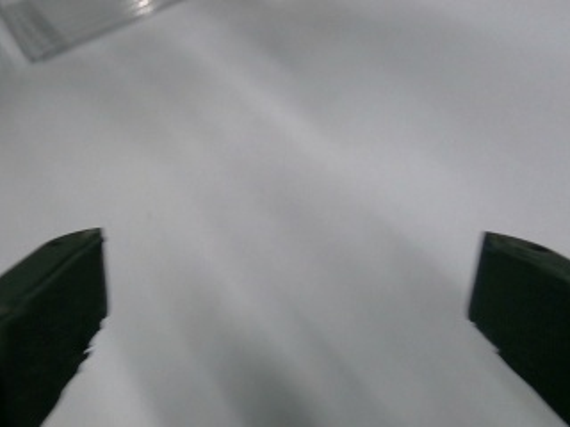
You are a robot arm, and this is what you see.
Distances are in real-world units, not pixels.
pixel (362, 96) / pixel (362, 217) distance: 8.4 centimeters
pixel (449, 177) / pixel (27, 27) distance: 30.8 centimeters
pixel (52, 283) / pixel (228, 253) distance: 10.4 centimeters
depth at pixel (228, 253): 16.7 centimeters
